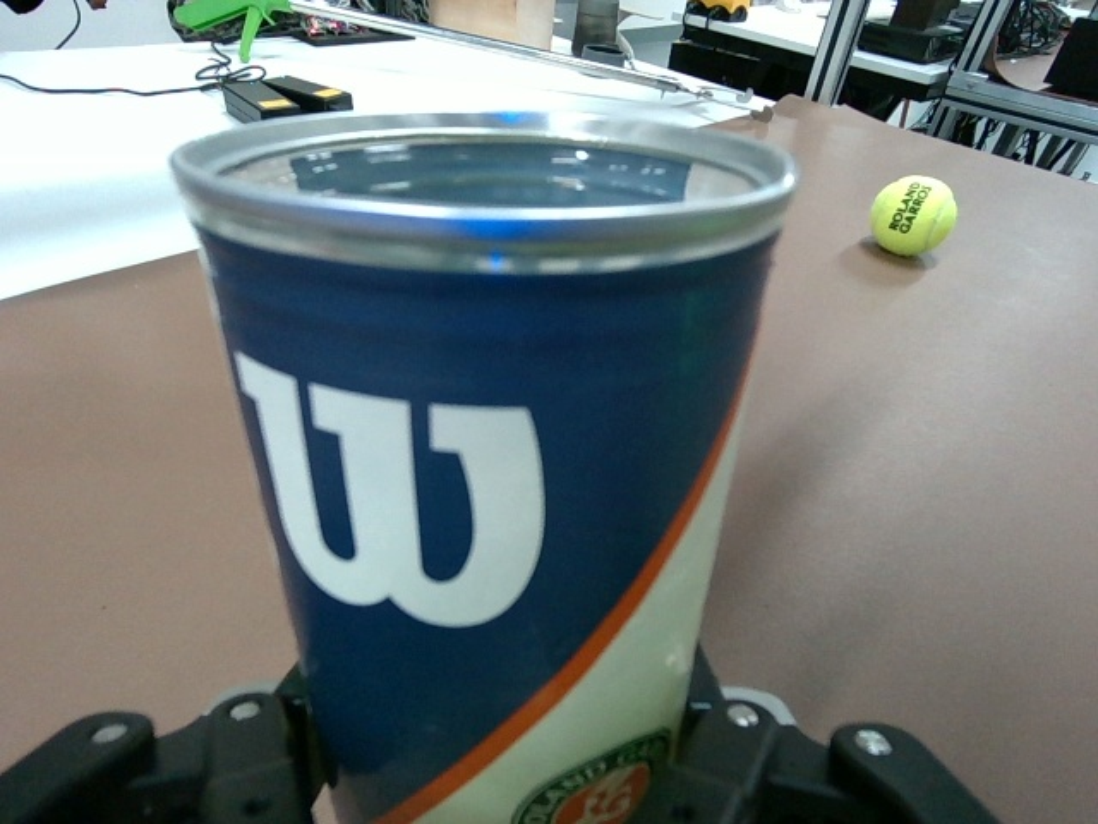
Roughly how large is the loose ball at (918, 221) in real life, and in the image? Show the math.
True size ~ 7.0 cm
Edges: (884, 187), (940, 243)
Size in the image = sqrt((940 - 884)**2 + (243 - 187)**2) = 79 px
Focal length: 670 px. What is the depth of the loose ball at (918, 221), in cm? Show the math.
Distance = focal length * true size / size in the image = 670 * 7.0 / 79 = 59.4 cm
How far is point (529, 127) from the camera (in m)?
0.12
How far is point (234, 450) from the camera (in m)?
0.33
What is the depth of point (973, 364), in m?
0.46
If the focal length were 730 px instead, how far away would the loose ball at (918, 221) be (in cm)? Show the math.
Distance = focal length * true size / size in the image = 730 * 7.0 / 79 = 64.7 cm
